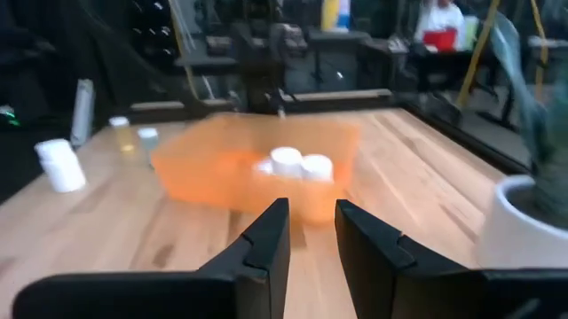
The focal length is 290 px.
Q1. i need the depth for pixel (165, 215)
[millimeters] Reply in plain English.
A1. 362 mm, roughly.

Q2. i need the depth for pixel (281, 302)
[millimeters] Reply in plain English.
A2. 82 mm, roughly.

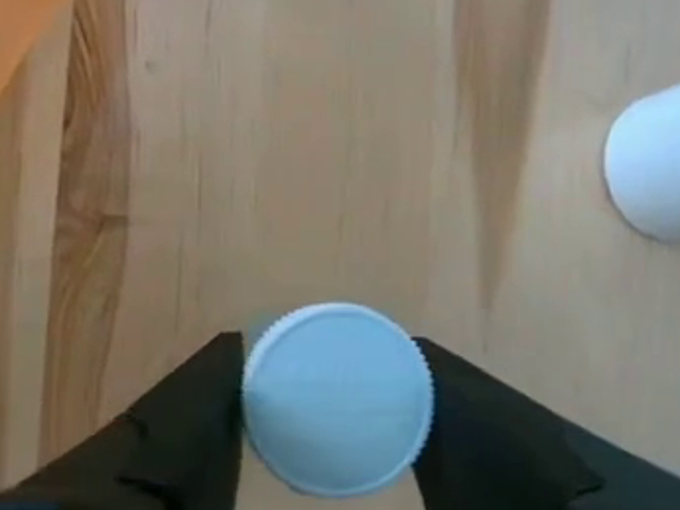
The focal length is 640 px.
Q3. i need the depth for pixel (255, 227)
[millimeters] Reply in plain English.
A3. 151 mm, roughly.

Q4. i need the depth for pixel (265, 34)
[millimeters] Reply in plain English.
A4. 156 mm, roughly.

